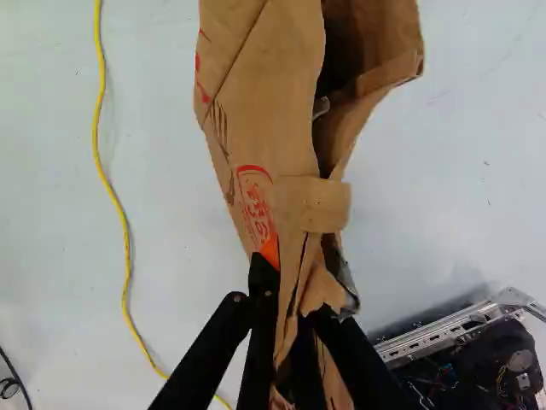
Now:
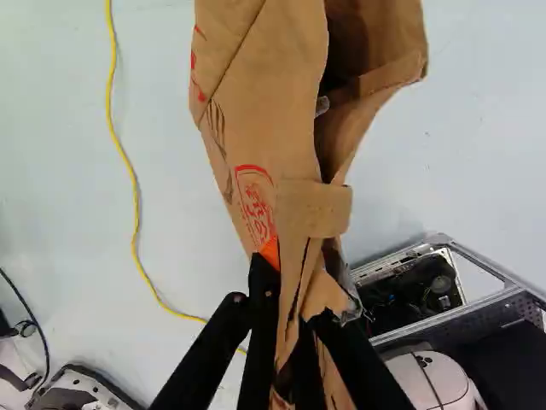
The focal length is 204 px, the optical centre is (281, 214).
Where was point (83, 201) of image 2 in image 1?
[66, 247]
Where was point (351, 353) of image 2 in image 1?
on the gripper
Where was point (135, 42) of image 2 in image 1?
[127, 63]
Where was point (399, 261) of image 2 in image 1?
[461, 327]
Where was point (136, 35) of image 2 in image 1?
[129, 55]
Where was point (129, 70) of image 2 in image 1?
[120, 96]
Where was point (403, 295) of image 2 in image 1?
[471, 376]
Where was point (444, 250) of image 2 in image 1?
[519, 313]
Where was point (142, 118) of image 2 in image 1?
[135, 151]
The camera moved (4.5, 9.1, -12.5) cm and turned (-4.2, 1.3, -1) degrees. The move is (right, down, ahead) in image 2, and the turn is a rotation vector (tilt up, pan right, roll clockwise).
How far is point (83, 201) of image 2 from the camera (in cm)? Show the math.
Match in image 1: (66, 247)
Lens distortion: too large to triangulate
Estimated depth ~ 71.0 cm
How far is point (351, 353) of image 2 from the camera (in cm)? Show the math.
Match in image 1: it moves with the camera, so can't triangulate
Estimated depth ~ 9.5 cm
